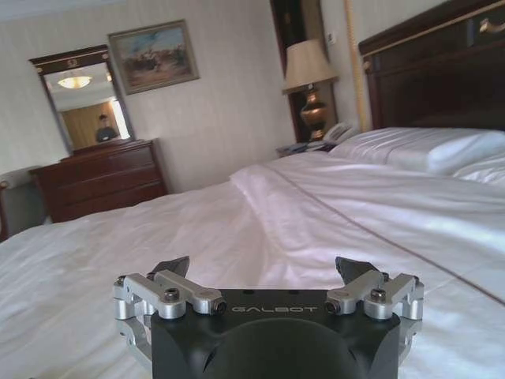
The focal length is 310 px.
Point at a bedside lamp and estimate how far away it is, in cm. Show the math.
Position in the image: (309, 67)
Opposite edges: (305, 123), (315, 39)
Size in the image = √((315 - 305)² + (123 - 39)²) = 85 px
Physical size ≈ 59.4 cm
Depth = focal length × physical size / size in the image = 310 × 59.4 / 85 = 216.6 cm
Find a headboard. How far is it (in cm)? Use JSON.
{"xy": [434, 67], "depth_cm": 139.1}
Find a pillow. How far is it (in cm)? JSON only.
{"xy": [435, 150], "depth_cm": 110.3}
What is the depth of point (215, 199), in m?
1.31
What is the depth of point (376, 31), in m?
1.77
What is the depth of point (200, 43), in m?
3.29
